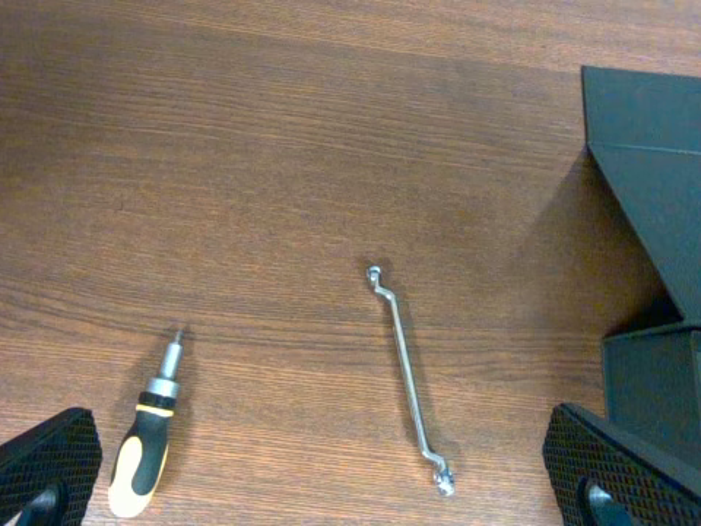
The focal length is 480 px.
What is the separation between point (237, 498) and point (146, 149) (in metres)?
0.27

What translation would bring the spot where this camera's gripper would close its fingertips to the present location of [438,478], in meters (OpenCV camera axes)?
(0.065, 0.111, 0.226)

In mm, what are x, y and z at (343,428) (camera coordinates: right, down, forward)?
(-5, 117, 334)

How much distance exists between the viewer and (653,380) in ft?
1.03

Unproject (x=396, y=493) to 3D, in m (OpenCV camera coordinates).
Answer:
(0.031, 0.158, 0.327)

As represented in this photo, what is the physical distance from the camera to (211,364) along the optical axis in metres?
0.34

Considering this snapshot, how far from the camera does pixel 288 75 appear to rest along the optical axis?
404 mm

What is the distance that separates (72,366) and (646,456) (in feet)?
1.16

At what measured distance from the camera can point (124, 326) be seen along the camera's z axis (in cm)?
33.5

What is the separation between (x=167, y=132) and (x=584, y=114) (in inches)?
14.07

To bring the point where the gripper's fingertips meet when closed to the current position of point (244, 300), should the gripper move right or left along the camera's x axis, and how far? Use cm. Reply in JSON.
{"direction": "left", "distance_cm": 7.3}

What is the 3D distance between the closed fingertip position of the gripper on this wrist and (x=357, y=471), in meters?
0.26

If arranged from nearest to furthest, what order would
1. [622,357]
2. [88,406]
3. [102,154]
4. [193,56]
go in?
1. [88,406]
2. [622,357]
3. [102,154]
4. [193,56]

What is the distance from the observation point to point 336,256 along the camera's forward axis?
366mm

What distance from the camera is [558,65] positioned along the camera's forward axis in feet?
1.43

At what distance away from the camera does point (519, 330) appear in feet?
1.20

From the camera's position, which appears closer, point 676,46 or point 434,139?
point 434,139

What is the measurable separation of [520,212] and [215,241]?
0.24 metres

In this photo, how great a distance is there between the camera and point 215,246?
358 millimetres

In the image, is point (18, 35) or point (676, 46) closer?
point (18, 35)

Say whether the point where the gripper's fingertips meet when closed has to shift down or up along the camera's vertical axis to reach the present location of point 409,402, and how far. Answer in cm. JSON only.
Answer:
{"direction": "down", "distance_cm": 6.5}

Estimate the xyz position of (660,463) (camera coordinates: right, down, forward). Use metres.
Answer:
(0.044, 0.029, 0.069)

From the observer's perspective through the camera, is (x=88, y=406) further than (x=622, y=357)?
No

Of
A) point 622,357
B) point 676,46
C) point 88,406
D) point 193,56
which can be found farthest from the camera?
point 676,46

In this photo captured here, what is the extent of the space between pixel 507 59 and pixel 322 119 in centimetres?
17.9

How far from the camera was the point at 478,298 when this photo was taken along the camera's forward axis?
0.37 m
